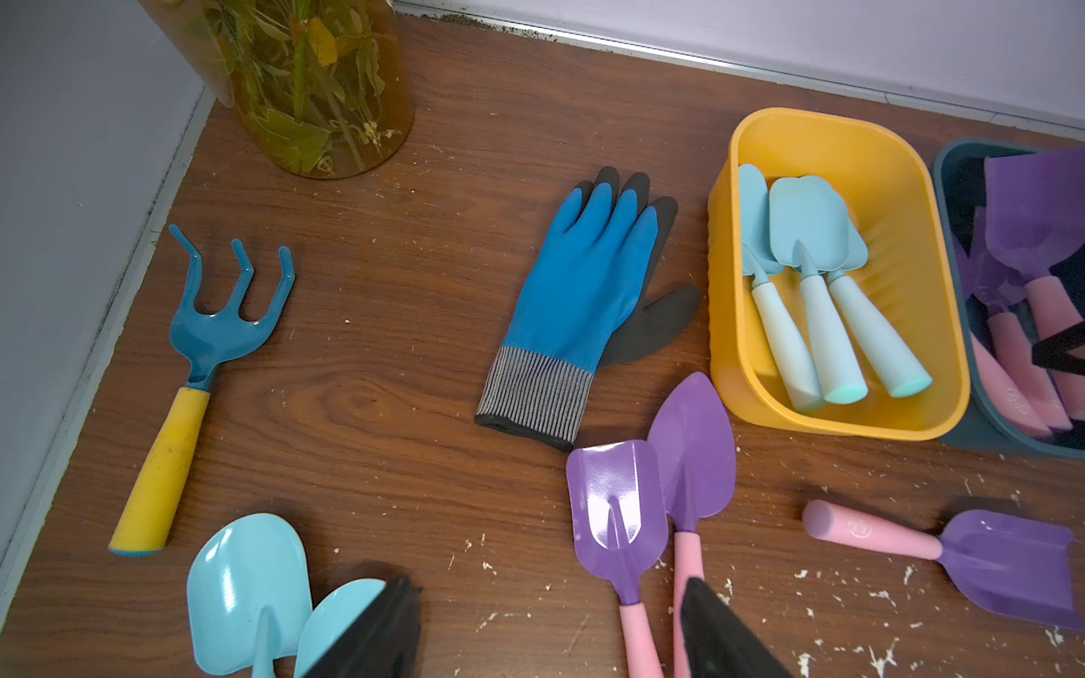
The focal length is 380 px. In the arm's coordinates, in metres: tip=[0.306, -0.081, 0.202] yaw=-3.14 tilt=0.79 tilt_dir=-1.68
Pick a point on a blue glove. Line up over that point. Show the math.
Blue glove: pixel (585, 281)
Spot straight below the gripper: (513, 524)
Offset right in the image ≈ 0.055 m
Offset up in the image ≈ 0.176 m
Image right, in the arm's axes = (cos(yaw), sin(yaw)) = (cos(-3.14), sin(-3.14)) = (-1.000, -0.002)
Image up, in the arm's axes = (-sin(yaw), cos(yaw)) = (0.002, -1.000)
Move = offset right × image right + offset up × image up = 0.055 × (-1.000, -0.002) + 0.176 × (0.002, -1.000) = (-0.055, -0.176) m
Target = tip + move = (0.306, -0.081) + (-0.055, -0.176) = (0.251, -0.257) m
Distance to move = √((-0.055)² + (-0.176)²) = 0.184 m
Lined up already (within 0.02 m)? 0.184 ≥ 0.02, so no
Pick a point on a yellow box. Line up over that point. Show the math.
Yellow box: pixel (793, 142)
Spot straight below the gripper: (513, 524)
Offset right in the image ≈ 0.237 m
Offset up in the image ≈ 0.294 m
Image right, in the arm's axes = (cos(yaw), sin(yaw)) = (cos(-3.14), sin(-3.14)) = (-1.000, -0.002)
Image up, in the arm's axes = (-sin(yaw), cos(yaw)) = (0.002, -1.000)
Move = offset right × image right + offset up × image up = 0.237 × (-1.000, -0.002) + 0.294 × (0.002, -1.000) = (-0.236, -0.294) m
Target = tip + move = (0.306, -0.081) + (-0.236, -0.294) = (0.070, -0.375) m
Distance to move = √((-0.236)² + (-0.294)²) = 0.377 m
Lined up already (within 0.02 m)? 0.377 ≥ 0.02, so no
